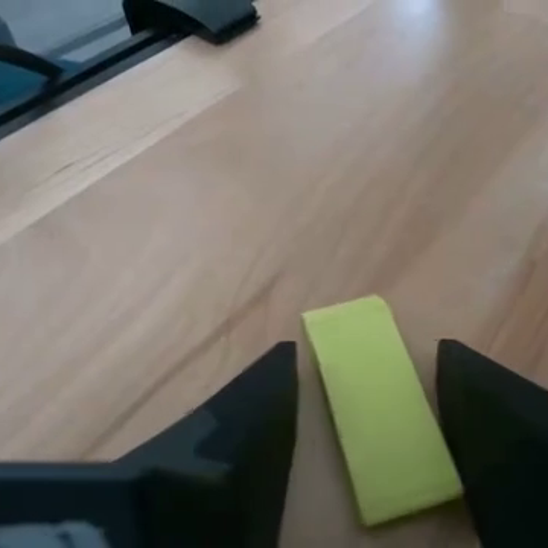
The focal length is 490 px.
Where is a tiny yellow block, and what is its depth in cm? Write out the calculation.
Pixel: (378, 404)
Edge pixels: (351, 300), (414, 513)
Apparent size = √((414 − 351)² + (513 − 300)²) = 222 px
Actual size ≈ 4.2 cm
Distance = focal length × actual size ÷ apparent size = 490 × 4.2 ÷ 222 = 9.3 cm
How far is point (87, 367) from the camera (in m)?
0.098
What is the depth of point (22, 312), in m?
0.105
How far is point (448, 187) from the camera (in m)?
0.126
